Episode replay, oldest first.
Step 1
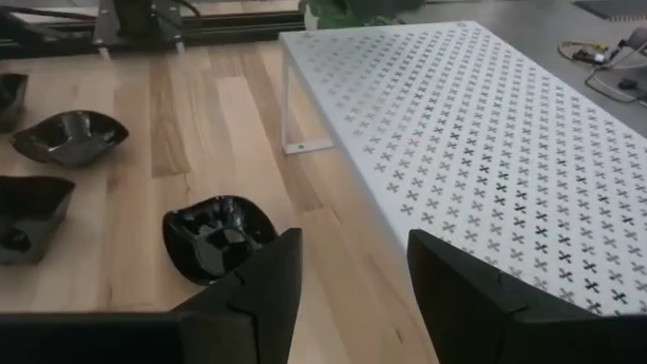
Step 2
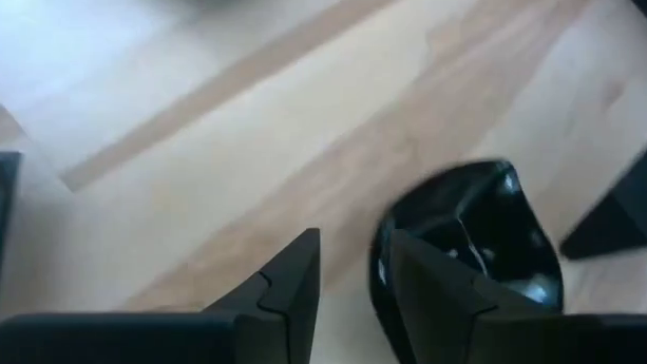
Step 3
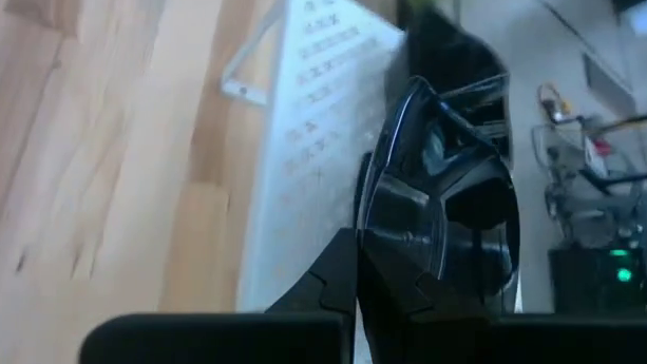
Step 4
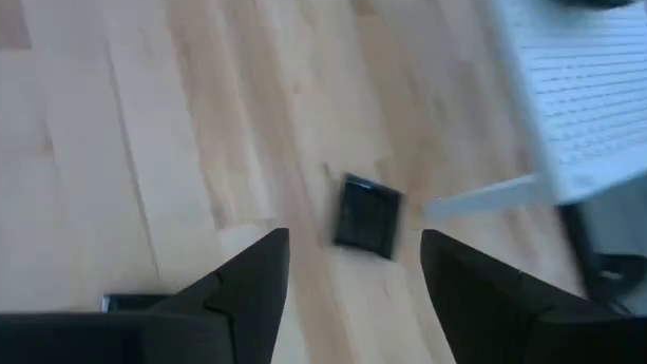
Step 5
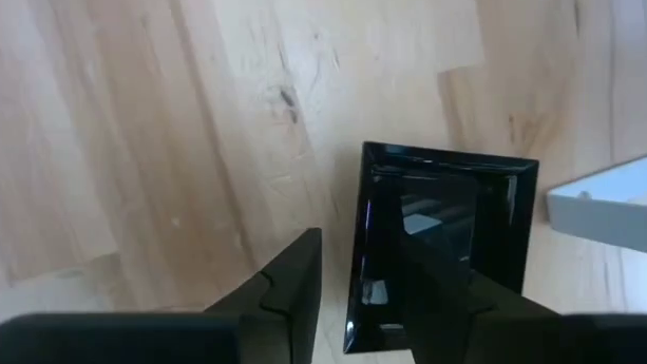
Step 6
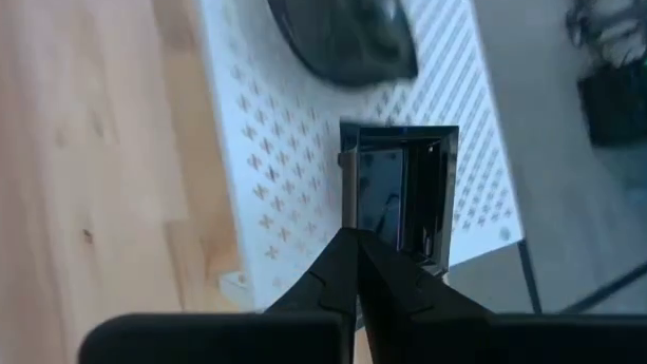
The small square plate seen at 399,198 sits 21.4 centimeters from the camera.
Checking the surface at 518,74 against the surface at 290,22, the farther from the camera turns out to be the surface at 518,74.
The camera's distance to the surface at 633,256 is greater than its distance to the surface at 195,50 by 183.5 centimeters.
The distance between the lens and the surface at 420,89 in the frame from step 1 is 26.8 centimeters.
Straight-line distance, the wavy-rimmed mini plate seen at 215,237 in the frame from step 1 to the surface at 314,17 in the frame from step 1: 35.2 centimeters.
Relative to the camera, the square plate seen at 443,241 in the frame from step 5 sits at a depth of 10.6 centimeters.
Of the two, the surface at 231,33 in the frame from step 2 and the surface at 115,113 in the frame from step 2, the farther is the surface at 231,33 in the frame from step 2.
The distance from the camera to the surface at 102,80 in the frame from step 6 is 27.6 centimeters.
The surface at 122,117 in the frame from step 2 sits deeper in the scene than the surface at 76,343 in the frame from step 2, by 10.2 centimeters.
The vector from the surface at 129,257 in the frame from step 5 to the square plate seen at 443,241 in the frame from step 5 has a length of 9.3 centimeters.
